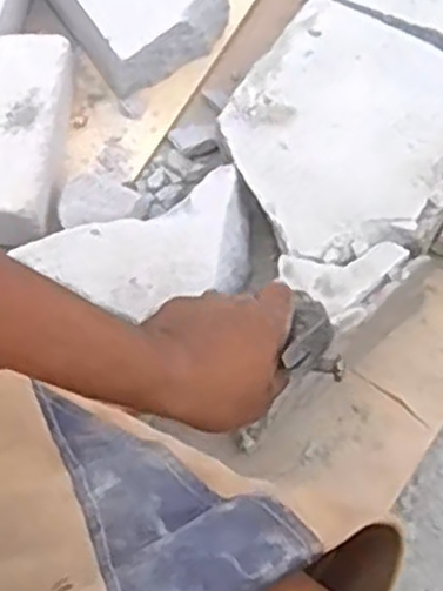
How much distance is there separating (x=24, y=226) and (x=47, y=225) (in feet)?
0.072

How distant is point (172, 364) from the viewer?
0.512 meters

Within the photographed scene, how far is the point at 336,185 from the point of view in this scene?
760mm

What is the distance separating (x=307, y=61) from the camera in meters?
0.825

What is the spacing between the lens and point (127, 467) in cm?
25.1

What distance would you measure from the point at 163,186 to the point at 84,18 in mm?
186

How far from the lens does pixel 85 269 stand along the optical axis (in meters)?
0.717

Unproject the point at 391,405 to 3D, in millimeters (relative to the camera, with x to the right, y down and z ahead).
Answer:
(142, 93, 743)

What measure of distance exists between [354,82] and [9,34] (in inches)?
13.19

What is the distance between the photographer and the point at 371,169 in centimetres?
77.0

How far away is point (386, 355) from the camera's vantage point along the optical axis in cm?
76.4

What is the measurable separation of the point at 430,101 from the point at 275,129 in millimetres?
146

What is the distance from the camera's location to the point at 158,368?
0.503 metres

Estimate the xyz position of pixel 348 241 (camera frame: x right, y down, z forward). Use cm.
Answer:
(10.6, -4.6, 73.6)

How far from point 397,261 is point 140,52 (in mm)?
315

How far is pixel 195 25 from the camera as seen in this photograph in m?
0.854

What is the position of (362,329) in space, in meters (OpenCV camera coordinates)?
(0.115, 0.028, 0.725)
